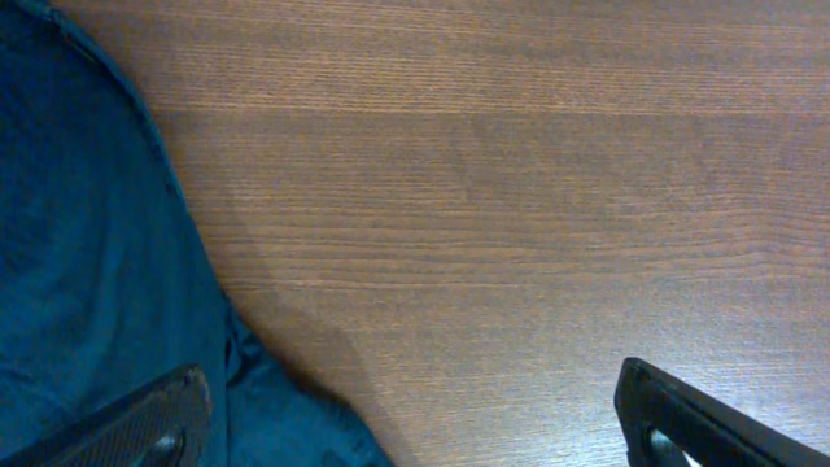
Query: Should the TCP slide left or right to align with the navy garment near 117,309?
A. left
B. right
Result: A.
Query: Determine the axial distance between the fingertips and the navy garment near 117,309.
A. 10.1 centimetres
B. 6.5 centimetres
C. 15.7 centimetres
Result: A.
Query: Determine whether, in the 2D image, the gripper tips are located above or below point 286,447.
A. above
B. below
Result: A.
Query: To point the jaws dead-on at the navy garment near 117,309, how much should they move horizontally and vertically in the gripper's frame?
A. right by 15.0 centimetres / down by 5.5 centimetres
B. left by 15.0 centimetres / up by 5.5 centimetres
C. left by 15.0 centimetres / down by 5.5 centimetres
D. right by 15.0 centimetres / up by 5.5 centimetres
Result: C.
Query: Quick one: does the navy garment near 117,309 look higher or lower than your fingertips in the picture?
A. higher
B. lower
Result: A.
